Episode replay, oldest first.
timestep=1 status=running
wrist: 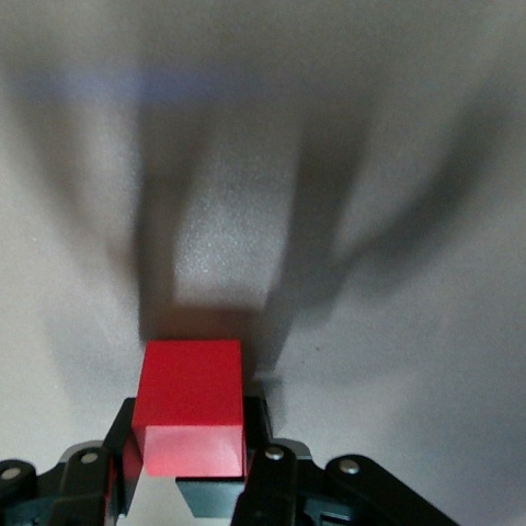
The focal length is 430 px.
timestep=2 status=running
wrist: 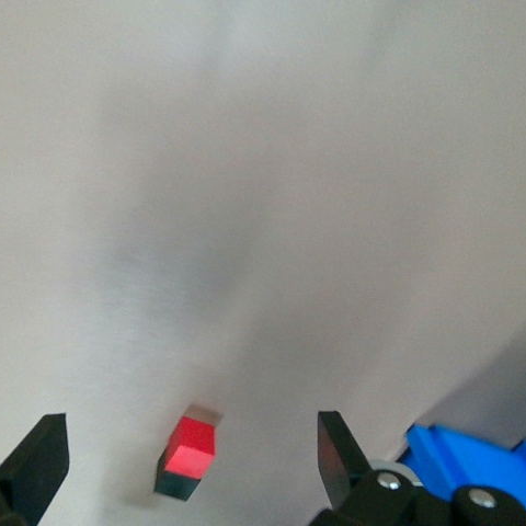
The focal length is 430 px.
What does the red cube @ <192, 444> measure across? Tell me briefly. It measures about 4.4 centimeters.
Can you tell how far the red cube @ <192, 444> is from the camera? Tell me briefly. 38.7 centimeters, roughly.
